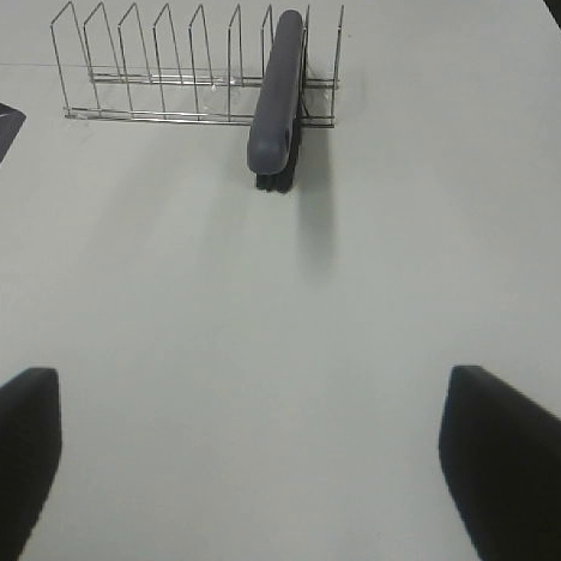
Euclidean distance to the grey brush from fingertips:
38.3 cm
